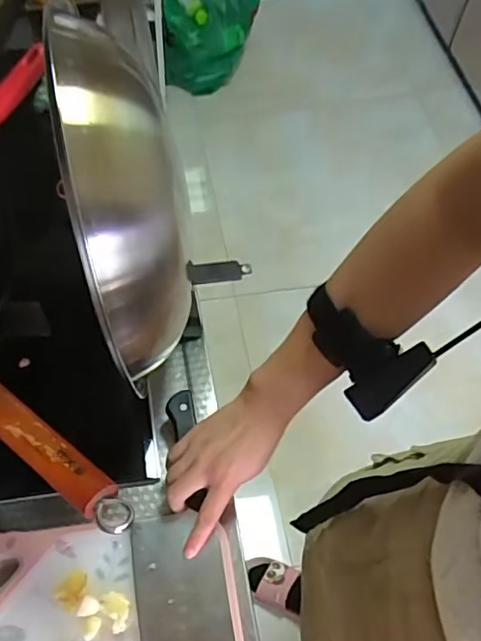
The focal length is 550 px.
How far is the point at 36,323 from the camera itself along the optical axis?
59.9 centimetres

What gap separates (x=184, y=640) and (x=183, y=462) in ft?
0.504

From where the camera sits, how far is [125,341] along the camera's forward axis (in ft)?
1.493

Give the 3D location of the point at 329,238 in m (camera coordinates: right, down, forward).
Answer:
(0.251, -0.223, 1.751)

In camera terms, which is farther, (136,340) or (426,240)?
(136,340)

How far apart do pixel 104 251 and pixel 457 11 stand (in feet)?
6.768

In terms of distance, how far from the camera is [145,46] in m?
1.294

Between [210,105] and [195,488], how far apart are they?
5.702 ft

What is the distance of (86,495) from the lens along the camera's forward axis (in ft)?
1.174

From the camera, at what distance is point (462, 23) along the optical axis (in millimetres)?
2099

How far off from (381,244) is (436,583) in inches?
9.07

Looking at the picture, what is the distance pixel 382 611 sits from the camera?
47.0 cm

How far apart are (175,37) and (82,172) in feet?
5.176

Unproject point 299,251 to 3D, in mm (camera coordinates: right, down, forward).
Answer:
(161, -186, 1723)

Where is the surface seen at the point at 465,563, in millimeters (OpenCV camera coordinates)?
(145, 159, 354)

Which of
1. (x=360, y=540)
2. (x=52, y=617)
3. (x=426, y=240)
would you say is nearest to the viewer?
(x=426, y=240)

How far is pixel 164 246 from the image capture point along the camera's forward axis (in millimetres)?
461

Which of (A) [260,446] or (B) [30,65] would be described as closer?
(A) [260,446]

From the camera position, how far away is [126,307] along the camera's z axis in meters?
0.453

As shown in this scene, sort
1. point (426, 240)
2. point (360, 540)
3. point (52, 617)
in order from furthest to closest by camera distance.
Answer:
point (360, 540)
point (52, 617)
point (426, 240)

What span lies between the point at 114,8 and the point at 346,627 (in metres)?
1.110

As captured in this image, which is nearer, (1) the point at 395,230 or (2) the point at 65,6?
(1) the point at 395,230

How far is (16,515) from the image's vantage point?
51.1 centimetres
